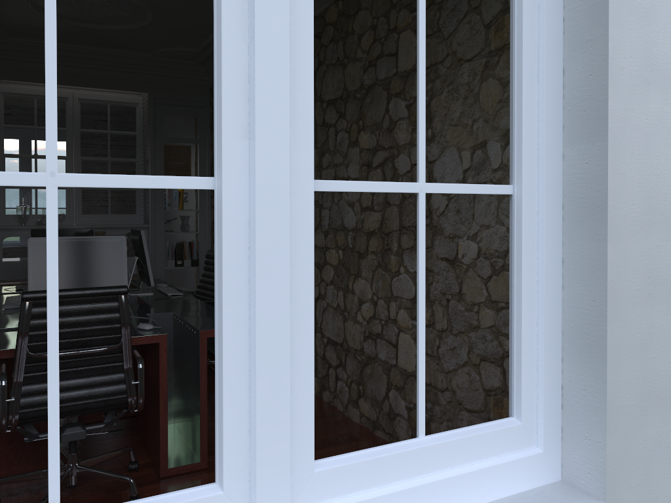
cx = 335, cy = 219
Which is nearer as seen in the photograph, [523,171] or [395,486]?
[395,486]

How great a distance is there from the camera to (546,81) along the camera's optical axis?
140 centimetres

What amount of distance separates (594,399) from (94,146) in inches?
245

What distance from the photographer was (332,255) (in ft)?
13.1

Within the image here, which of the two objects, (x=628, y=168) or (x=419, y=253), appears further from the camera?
(x=628, y=168)

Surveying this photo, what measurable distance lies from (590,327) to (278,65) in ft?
3.06

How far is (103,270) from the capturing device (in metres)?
3.14

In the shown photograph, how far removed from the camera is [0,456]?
115 inches

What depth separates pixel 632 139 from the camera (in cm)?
176

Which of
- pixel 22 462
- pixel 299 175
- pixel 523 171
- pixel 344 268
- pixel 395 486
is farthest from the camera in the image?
pixel 344 268

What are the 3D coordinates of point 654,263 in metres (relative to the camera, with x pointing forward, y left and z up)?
(1.82, -1.00, -0.14)

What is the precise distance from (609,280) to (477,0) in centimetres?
155

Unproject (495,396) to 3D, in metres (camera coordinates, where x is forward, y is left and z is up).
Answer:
(2.60, -0.72, -0.80)

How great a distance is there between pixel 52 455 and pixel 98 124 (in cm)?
614

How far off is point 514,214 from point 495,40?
145 cm

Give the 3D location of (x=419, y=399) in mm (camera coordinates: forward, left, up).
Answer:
(1284, -186, -400)

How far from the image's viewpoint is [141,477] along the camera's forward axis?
2953 mm

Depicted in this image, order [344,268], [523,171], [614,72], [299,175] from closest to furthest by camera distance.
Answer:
[299,175] < [523,171] < [614,72] < [344,268]

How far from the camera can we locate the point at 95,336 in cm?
257

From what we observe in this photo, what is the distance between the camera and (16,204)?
613 cm

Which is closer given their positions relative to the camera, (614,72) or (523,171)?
(523,171)

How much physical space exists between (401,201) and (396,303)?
58cm

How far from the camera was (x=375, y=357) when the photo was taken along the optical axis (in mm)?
3530
